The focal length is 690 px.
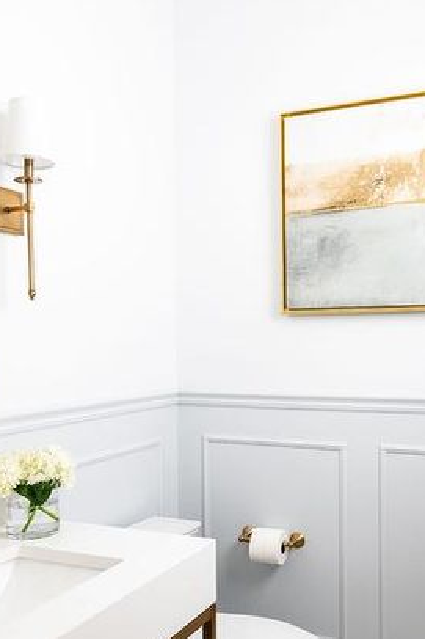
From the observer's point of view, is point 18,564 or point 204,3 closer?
point 18,564

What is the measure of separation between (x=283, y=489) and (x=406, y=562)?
47cm

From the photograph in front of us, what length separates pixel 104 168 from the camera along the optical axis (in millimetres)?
2197

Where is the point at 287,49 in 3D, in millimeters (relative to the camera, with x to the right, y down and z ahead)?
(260, -920, 2405)

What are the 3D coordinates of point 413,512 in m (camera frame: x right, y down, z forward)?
(0.64, 0.62, 2.16)

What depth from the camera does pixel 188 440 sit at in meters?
2.52

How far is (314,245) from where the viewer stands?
91.2 inches

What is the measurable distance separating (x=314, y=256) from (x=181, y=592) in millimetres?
1275

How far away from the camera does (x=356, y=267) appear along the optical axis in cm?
225

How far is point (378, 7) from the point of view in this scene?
7.41 ft

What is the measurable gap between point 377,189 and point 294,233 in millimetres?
312

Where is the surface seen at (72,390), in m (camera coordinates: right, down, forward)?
(-0.40, 0.21, 2.02)

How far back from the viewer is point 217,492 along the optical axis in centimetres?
247

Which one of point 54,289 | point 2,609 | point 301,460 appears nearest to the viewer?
point 2,609

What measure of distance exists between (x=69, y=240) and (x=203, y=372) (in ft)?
2.43

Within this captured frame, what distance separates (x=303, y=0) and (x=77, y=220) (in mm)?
1104

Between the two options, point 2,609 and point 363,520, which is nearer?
point 2,609

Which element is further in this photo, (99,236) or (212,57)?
(212,57)

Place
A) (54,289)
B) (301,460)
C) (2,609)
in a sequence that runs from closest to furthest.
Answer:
(2,609), (54,289), (301,460)

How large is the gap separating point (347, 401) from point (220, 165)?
37.6 inches

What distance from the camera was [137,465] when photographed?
7.50 feet

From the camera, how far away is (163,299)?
250 centimetres

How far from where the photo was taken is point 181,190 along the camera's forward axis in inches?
102
